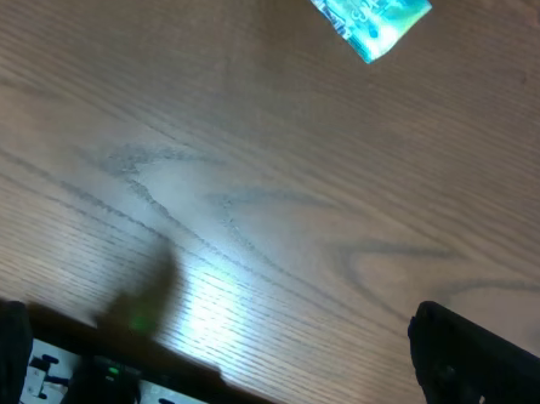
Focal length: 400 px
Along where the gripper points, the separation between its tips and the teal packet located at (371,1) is 23 cm.
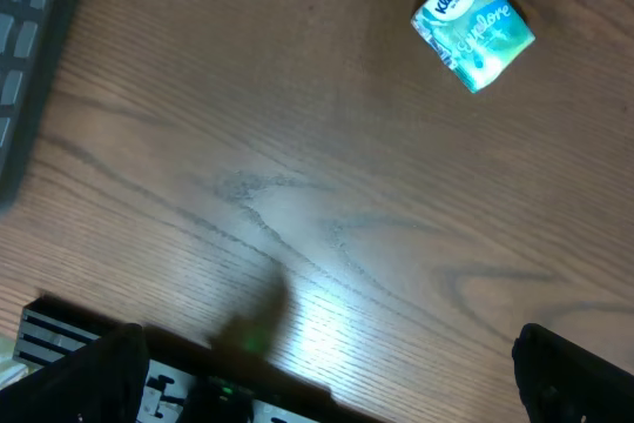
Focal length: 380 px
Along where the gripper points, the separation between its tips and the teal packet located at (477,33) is 23 cm.
